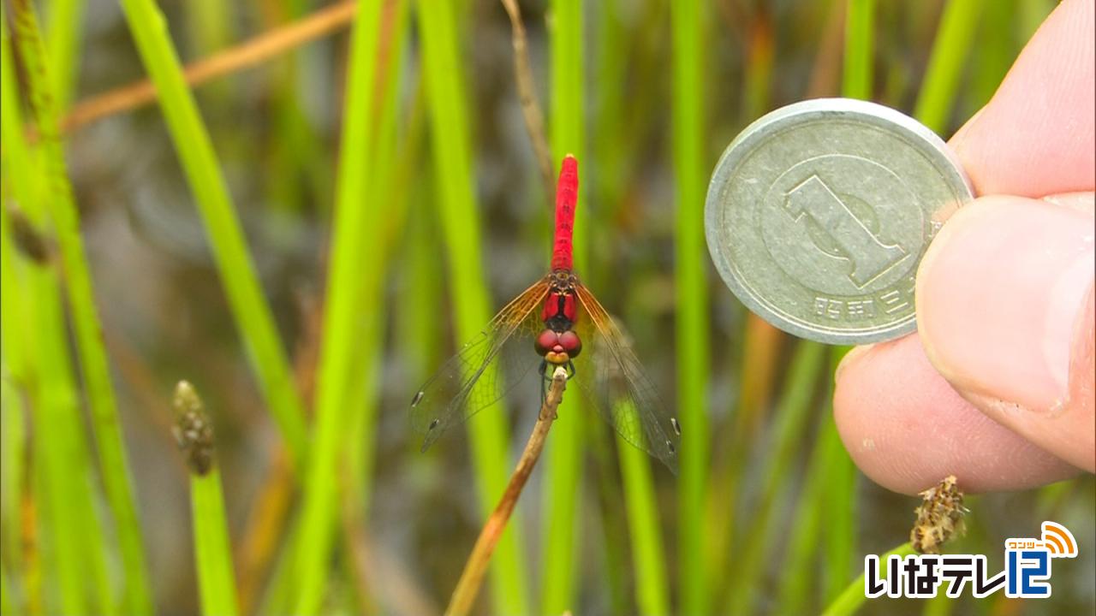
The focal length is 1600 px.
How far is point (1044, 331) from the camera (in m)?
0.114
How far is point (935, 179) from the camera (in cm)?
12.1
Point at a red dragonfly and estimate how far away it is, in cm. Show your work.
Position in the image: (554, 350)
Opposite edges: (464, 346), (639, 363)
Size in the image = √((639 - 464)² + (363 - 346)²) = 176 px
Actual size ≈ 1.4 cm
Depth = focal length · actual size / size in the image = 1600 · 1.4 / 176 = 12.7 cm
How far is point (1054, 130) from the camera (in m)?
0.128
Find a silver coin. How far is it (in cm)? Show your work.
Position in the image: (830, 217)
Opposite edges: (740, 299), (928, 129)
Size in the image = √((928 - 740)² + (299 - 129)²) = 253 px
Actual size ≈ 1.9 cm
Depth = focal length · actual size / size in the image = 1600 · 1.9 / 253 = 12.0 cm
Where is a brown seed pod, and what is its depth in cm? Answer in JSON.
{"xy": [193, 429], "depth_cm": 11.6}
